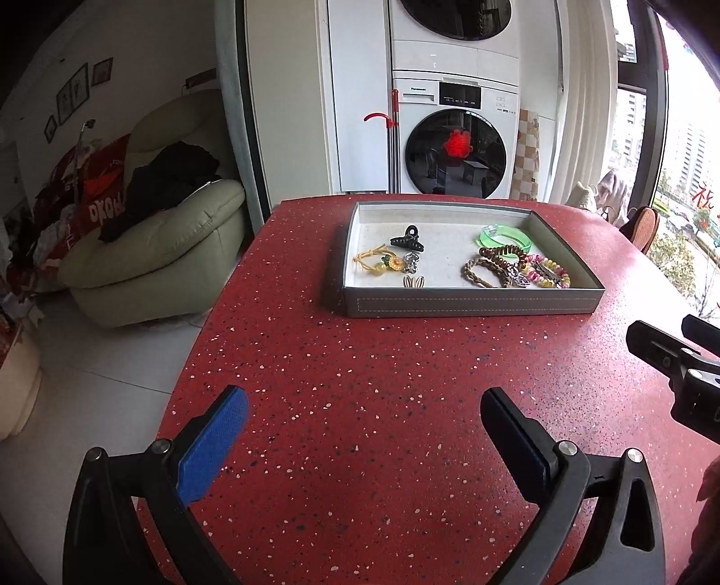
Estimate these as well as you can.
> What depth would a depth sensor at the camera report for the washing machine @ column 453, row 139?
1.054 meters
> Camera-to-cream sofa @ column 153, row 252 range?
0.739 meters
> what depth is the grey tray @ column 472, row 305 at
0.246 meters
> Give the depth of the red-handled mop @ column 392, row 148 relative to the camera.
0.954 meters
